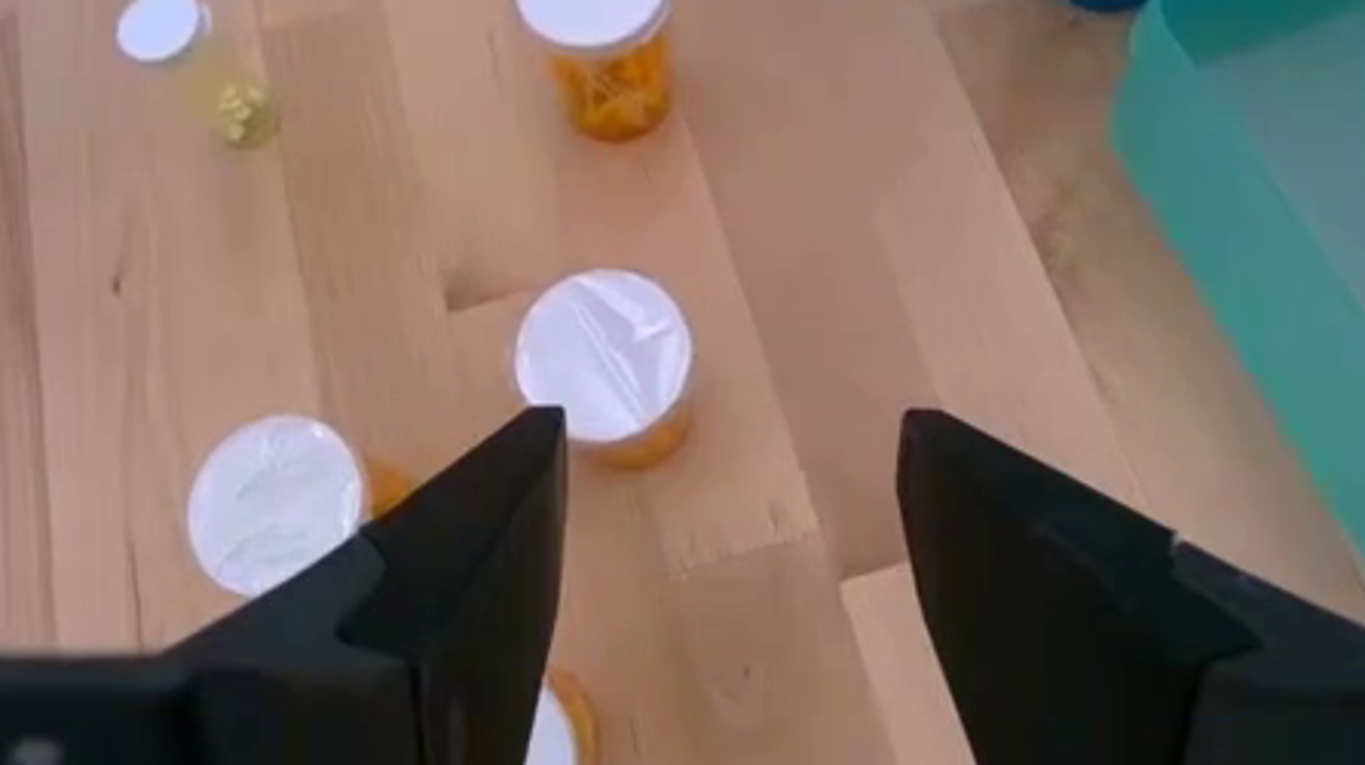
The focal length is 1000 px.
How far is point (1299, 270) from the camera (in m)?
0.26
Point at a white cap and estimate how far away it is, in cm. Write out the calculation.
Location: (280, 485)
Endpoints: (195, 549), (348, 447)
Span in the image = √((348 - 195)² + (549 - 447)²) = 184 px
True span ≈ 4.4 cm
Distance = focal length × true span / span in the image = 1000 × 4.4 / 184 = 23.9 cm
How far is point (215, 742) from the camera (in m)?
0.04
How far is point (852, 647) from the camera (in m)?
0.29
